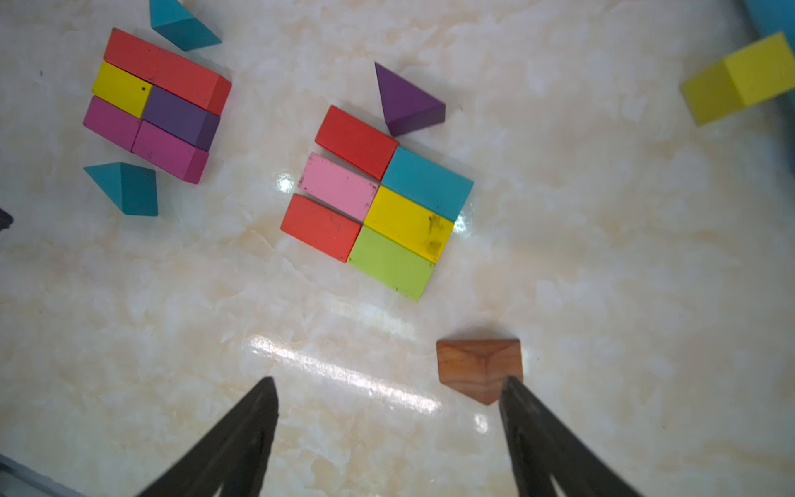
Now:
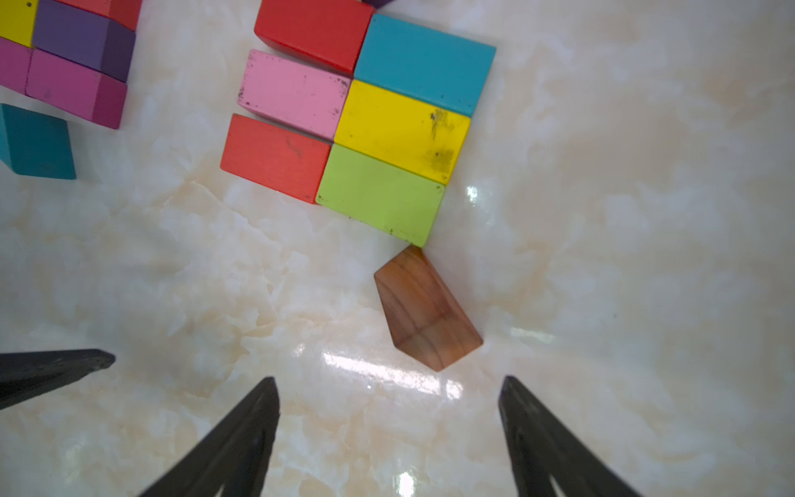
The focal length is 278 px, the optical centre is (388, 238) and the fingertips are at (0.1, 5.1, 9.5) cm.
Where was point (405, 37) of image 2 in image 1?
[417, 165]
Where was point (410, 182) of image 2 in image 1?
[412, 258]
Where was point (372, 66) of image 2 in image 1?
[394, 179]
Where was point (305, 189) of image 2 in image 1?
[340, 253]
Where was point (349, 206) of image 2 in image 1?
[369, 268]
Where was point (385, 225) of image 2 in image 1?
[393, 284]
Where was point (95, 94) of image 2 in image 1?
[189, 162]
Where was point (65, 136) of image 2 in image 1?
[153, 183]
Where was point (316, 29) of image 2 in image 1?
[358, 149]
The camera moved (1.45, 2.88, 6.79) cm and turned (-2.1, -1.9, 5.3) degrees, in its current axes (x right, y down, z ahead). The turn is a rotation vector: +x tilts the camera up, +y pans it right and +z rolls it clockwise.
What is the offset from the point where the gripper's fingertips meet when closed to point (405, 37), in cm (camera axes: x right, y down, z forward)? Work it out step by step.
Same point in image 1: (417, 165)
Lens distortion: small
Corrected for the turn = (417, 165) rotated by (2.1, 1.9, -5.3) degrees = (419, 151)
Shift in y = 151 - 37 = 114 px
Pixels from centre = 151 - 238 = -87 px
Depth = (focal length × move down - pixels from centre × move ahead) / shift = (278 × 2.88 - (-87) × 6.79) / 114 = (800.64 - (-590.73)) / 114 = 1391.37 / 114 = 12.2 cm
Right of the camera ≈ 0.8 cm
Down from the camera ≈ -8.2 cm
Offset = (right, down, depth) - fingertips = (0.8, -8.2, 12.2) - (0.1, 5.1, 9.5) = (0.7, -13.3, 2.7) cm
Between the fingers? no
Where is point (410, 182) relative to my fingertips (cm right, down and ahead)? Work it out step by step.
Same point in image 1: (412, 258)
Lens distortion: small, but non-square pixels can throw off triangulation
Estimated depth ≈ 13.2 cm
Right of the camera ≈ 1.1 cm
Down from the camera ≈ -2.5 cm
Offset = (right, down, depth) - fingertips = (1.1, -2.5, 13.2) - (0.1, 5.1, 9.5) = (1.0, -7.6, 3.7) cm
Between the fingers? no
